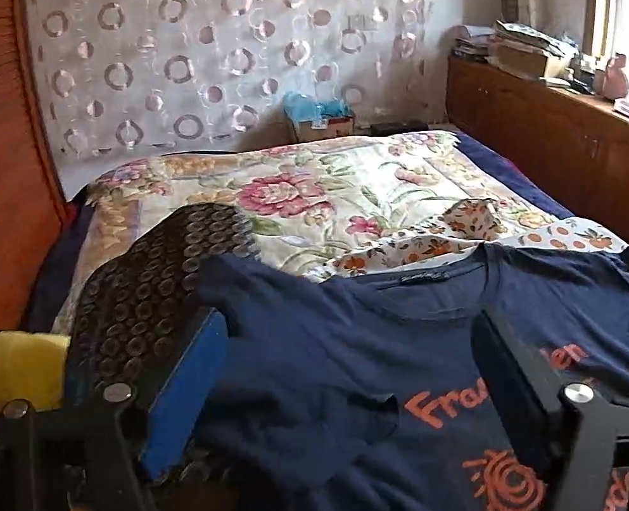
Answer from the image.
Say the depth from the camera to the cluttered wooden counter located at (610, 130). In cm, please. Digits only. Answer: 119.5
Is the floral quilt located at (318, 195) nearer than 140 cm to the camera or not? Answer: Yes.
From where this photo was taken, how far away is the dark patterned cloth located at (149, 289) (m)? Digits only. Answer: 0.322
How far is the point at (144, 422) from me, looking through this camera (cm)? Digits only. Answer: 7.0
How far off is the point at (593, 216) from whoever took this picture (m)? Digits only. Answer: 1.398
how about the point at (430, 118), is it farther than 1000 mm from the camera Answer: Yes.
